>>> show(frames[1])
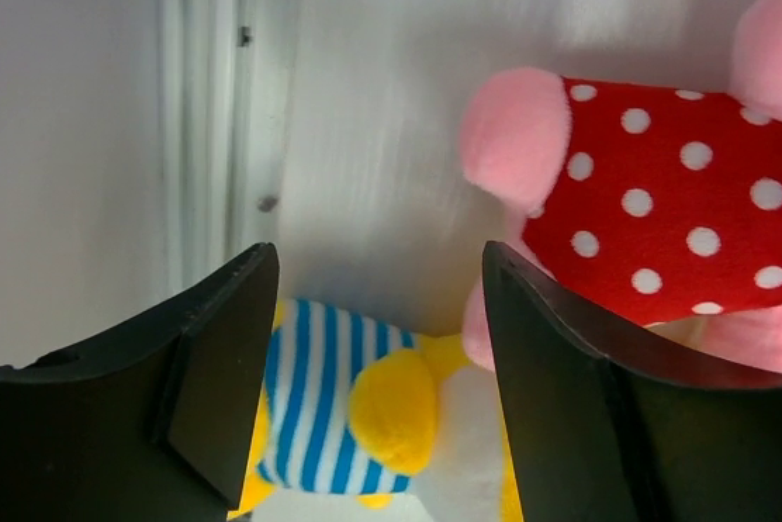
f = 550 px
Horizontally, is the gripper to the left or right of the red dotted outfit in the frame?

left

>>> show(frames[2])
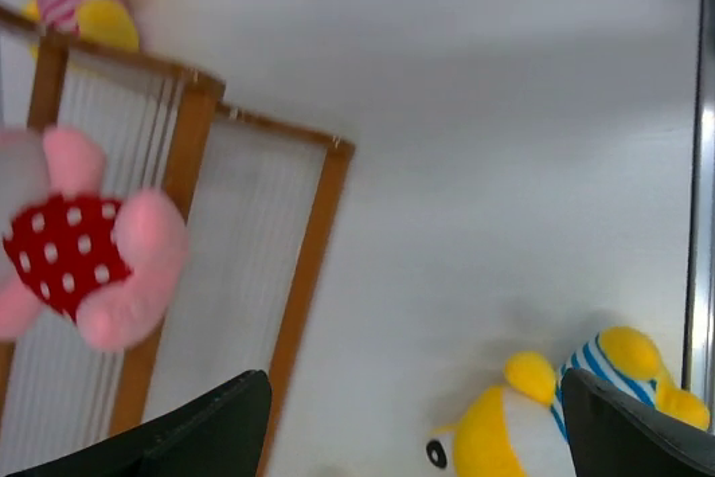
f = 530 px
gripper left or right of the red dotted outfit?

right

